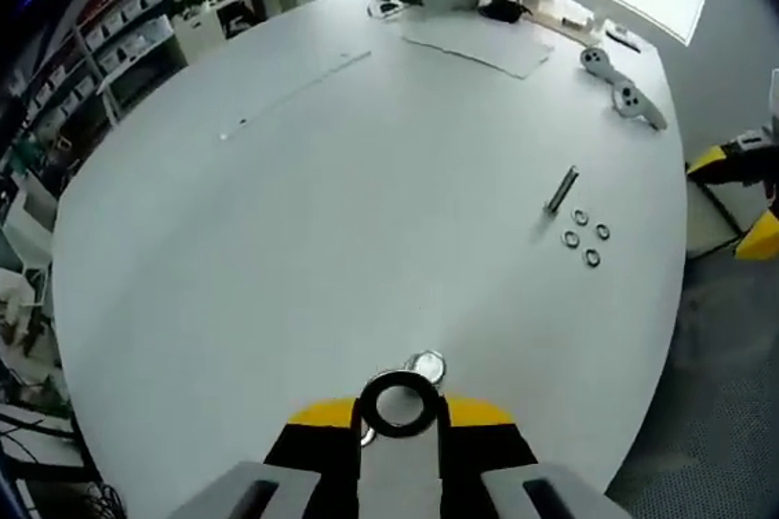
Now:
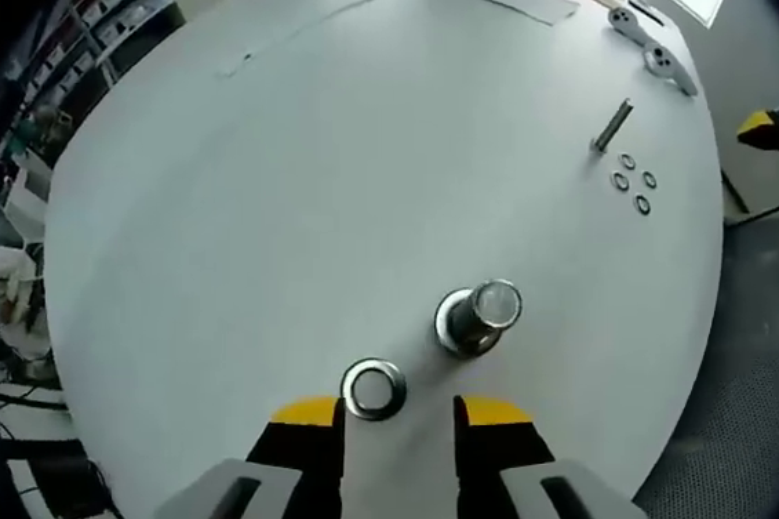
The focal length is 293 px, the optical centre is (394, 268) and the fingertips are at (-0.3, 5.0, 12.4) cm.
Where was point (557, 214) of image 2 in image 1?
[507, 277]
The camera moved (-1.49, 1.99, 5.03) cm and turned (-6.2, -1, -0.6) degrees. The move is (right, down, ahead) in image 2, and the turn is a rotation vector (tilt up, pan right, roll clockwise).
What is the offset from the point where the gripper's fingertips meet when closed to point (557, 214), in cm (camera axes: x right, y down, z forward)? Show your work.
Match in image 1: (507, 277)
Lens distortion: too large to triangulate
Depth by eye ~ 17.6 cm
Right of the camera ~ 11.2 cm
Down from the camera ~ -3.7 cm
Offset = (right, down, depth) - fingertips = (11.2, -3.7, 17.6) - (-0.3, 5.0, 12.4) = (11.5, -8.7, 5.2) cm
Between the fingers? no
